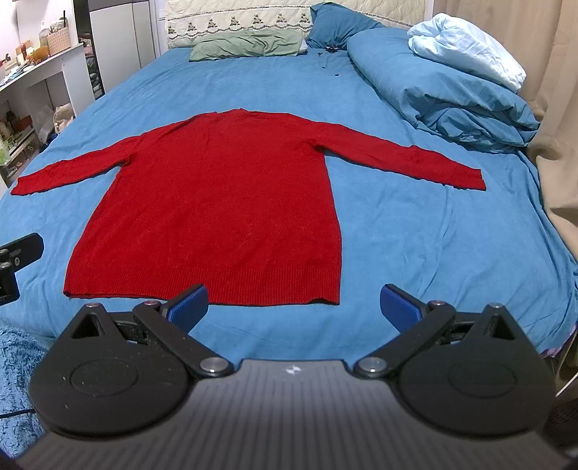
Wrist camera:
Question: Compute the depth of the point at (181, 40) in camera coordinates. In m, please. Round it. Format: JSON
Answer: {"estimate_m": 1.34}

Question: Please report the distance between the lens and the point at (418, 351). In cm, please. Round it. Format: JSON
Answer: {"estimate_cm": 6}

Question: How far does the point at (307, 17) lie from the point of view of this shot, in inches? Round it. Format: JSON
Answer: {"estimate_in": 52}

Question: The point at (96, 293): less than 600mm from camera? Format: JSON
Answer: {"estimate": true}

